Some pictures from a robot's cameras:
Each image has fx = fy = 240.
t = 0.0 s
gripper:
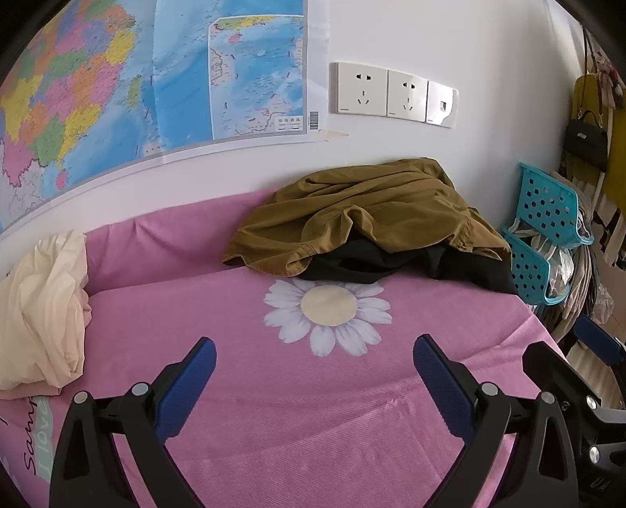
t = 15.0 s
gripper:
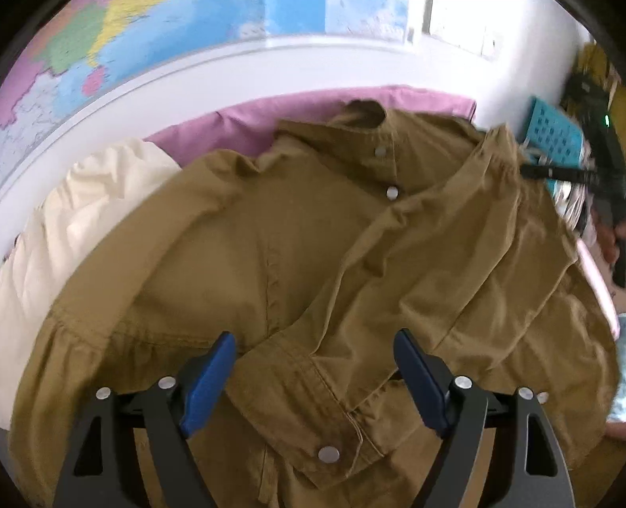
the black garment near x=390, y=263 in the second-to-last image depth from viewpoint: 28.8 centimeters
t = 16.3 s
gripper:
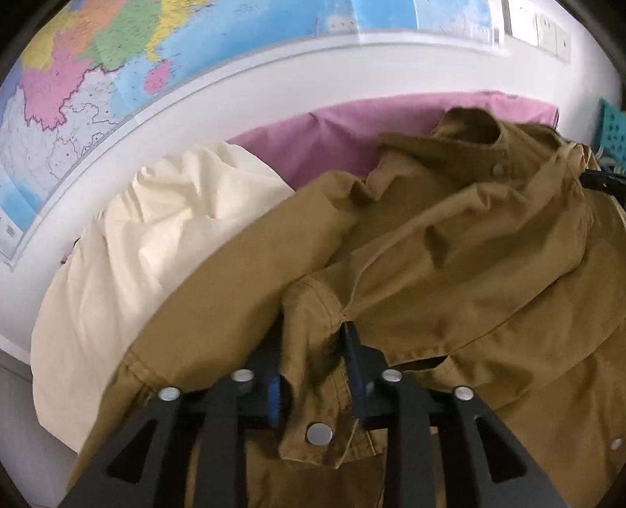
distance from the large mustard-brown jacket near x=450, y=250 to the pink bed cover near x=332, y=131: 17.8 centimeters
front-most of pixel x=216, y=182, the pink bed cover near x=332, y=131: pixel x=216, y=182
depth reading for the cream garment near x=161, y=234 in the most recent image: 12.7 centimeters
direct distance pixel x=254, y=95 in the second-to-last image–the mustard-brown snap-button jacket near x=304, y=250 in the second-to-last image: 22.2 centimeters
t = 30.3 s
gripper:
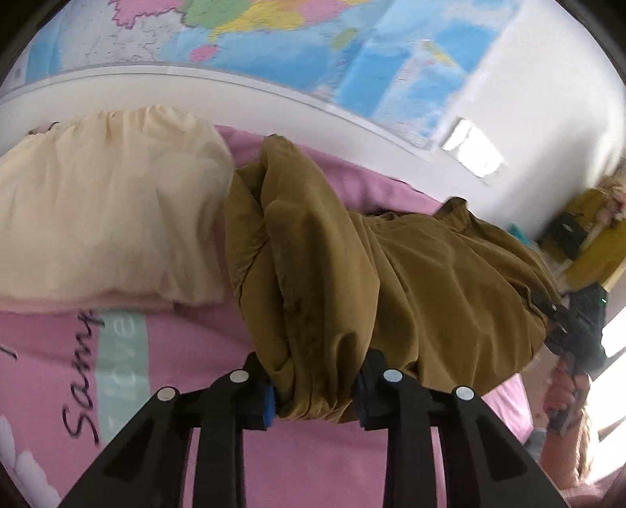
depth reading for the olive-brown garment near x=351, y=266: 9.1 centimeters
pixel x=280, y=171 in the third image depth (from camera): 25.6 centimeters
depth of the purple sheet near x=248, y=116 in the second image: 25.7 centimeters
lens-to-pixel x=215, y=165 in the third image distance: 15.3 centimeters
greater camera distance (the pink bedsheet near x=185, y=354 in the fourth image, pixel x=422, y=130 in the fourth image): pixel x=422, y=130 in the fourth image
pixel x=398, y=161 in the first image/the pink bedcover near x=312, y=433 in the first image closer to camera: the pink bedcover near x=312, y=433 in the first image
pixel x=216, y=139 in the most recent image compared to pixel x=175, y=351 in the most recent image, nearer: pixel x=175, y=351 in the most recent image
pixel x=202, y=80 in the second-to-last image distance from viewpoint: 17.6 centimeters
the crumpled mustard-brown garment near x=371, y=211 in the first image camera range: 32.6 centimeters
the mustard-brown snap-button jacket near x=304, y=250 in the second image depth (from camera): 17.9 centimeters
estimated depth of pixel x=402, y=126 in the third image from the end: 27.4 centimeters
